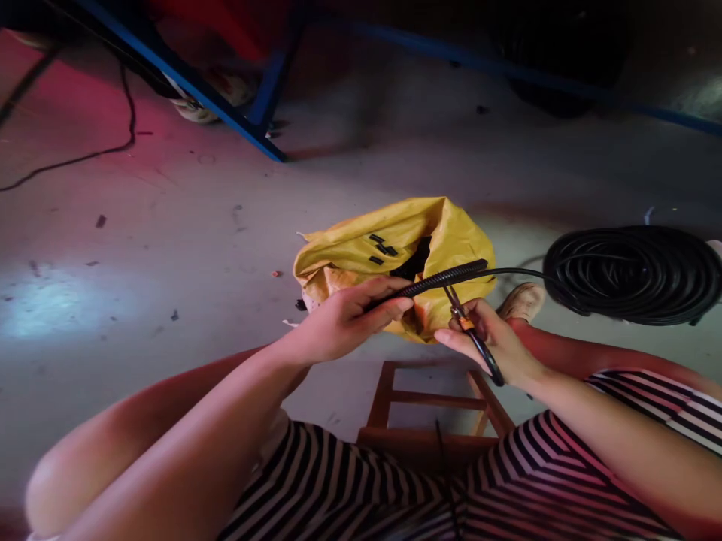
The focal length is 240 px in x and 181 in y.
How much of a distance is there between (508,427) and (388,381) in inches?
11.45

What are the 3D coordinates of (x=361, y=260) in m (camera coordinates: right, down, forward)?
(0.006, -0.033, 0.607)

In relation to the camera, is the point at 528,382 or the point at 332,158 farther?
the point at 332,158

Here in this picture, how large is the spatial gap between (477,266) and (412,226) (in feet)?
1.21

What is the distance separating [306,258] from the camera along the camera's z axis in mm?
585

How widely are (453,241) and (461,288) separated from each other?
151mm

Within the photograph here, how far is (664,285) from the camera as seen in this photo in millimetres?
425

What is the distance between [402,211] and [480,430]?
73.5 centimetres

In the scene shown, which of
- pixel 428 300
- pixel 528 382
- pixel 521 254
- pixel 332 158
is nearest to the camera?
pixel 528 382

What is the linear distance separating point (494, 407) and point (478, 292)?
339 mm

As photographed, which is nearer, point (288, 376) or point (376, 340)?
point (288, 376)

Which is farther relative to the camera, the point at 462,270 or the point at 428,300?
the point at 428,300

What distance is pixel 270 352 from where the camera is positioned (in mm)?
237

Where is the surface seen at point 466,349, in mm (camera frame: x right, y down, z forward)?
(101, 102, 216)

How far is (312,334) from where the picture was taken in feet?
0.74

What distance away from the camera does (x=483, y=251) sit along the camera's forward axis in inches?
21.62

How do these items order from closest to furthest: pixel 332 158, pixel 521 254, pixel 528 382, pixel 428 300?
pixel 528 382, pixel 428 300, pixel 521 254, pixel 332 158

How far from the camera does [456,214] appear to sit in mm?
470

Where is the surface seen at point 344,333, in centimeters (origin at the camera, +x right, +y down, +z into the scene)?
(-1.2, 7.2, 22.4)

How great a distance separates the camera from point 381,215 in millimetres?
514

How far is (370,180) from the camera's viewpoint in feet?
2.32

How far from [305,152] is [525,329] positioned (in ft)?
2.87

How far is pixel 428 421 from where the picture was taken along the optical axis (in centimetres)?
72.6
